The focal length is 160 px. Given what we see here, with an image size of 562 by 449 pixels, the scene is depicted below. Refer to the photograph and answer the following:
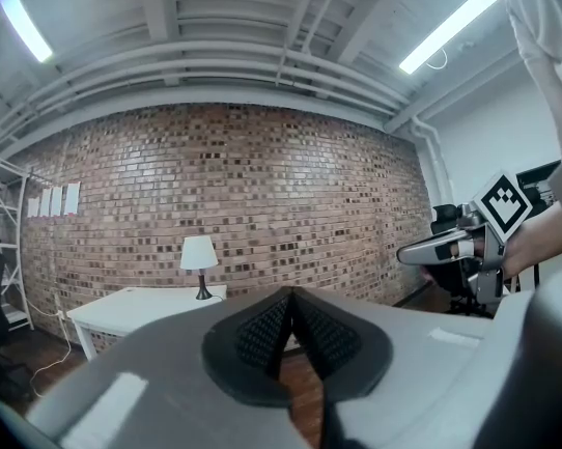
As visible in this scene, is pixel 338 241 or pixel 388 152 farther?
pixel 388 152

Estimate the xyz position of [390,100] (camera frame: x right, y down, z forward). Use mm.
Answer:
(1438, -1623, 1412)

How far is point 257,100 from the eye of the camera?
1.322 metres

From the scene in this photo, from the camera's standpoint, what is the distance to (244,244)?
1.190 meters

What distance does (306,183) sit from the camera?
137.5 centimetres

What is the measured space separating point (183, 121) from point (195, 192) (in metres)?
0.714

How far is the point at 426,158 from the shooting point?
191.7cm

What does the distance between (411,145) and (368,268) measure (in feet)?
7.566

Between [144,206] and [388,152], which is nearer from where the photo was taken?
[144,206]

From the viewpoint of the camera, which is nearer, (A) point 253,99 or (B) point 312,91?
(A) point 253,99

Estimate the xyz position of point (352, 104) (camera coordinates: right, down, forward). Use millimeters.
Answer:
(961, -1632, 1652)

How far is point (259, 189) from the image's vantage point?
4.130 feet

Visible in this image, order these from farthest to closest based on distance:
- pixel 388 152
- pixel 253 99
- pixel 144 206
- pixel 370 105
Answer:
1. pixel 388 152
2. pixel 370 105
3. pixel 253 99
4. pixel 144 206

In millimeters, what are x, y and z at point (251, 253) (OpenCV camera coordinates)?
(-227, 225, 1197)

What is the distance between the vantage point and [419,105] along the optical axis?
47.78 inches

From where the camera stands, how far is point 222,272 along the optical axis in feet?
3.710

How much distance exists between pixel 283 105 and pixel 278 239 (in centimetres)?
138.7

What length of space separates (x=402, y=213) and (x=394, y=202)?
206 mm

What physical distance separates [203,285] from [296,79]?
6.812 ft

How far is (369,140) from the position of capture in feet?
5.527

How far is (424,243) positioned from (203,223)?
4.049 ft

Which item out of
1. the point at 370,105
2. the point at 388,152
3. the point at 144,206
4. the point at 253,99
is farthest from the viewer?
the point at 388,152

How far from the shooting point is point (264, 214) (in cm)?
125.2
